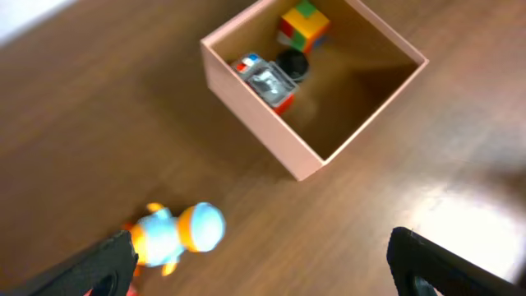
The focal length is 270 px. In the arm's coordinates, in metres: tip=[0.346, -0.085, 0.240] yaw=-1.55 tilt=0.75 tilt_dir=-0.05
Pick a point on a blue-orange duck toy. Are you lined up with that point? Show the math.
Blue-orange duck toy: at (167, 234)
Spot straight below the gripper: (248, 233)
Gap right in the picture ≈ -0.090 m
Gap up in the picture ≈ -0.002 m
Picture right, in the arm's axes = (cos(yaw), sin(yaw)) = (cos(-1.55), sin(-1.55)) = (0.021, -1.000)
Picture up, in the arm's axes = (-sin(yaw), cos(yaw)) = (1.000, 0.021)
Move = gap right × picture right + gap up × picture up = -0.090 × (0.021, -1.000) + (-0.002) × (1.000, 0.021) = (-0.004, 0.090) m
New position = tip + move = (0.346, -0.085) + (-0.004, 0.090) = (0.342, 0.005) m
Distance to move = √((-0.004)² + 0.090²) = 0.090 m
Lined up (within 0.02 m)? 0.090 ≥ 0.02, so no
